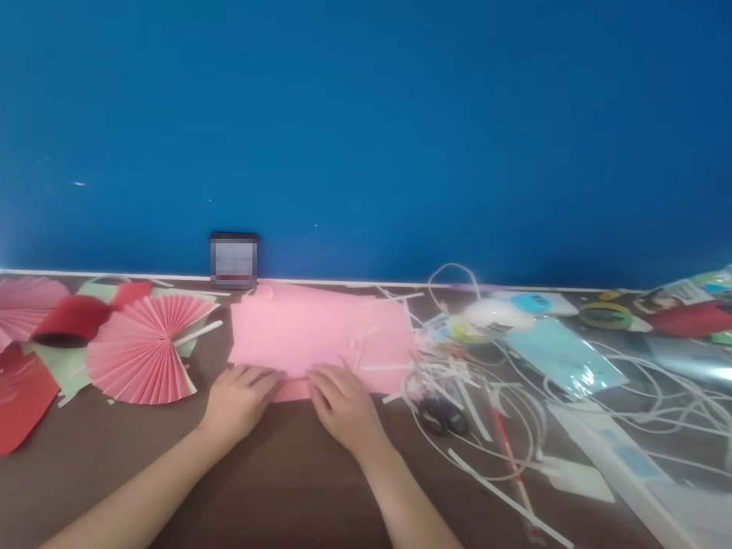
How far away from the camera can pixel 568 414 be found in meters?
0.502

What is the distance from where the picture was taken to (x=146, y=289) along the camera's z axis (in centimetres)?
33.1

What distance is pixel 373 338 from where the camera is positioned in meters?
0.459

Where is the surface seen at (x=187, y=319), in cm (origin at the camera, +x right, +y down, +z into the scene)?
(-27.4, 9.9, 31.8)

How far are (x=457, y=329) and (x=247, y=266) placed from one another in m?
0.346

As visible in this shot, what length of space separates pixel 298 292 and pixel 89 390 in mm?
380

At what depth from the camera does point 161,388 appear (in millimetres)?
244

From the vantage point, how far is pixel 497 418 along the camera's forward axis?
1.472 ft

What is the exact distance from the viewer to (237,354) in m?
0.340

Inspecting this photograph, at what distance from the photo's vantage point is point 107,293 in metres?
0.295

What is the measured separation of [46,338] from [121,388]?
0.139 meters

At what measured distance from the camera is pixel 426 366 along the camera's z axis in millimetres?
462

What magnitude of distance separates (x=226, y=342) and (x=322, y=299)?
21.0 centimetres

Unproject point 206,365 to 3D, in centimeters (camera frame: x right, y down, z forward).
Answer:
(-22.6, 18.4, 30.4)

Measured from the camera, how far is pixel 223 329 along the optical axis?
36.1cm

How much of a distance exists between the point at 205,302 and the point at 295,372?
0.691 ft

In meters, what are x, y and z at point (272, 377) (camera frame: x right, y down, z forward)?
(-0.117, 0.181, 0.300)

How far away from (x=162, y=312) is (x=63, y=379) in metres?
0.164
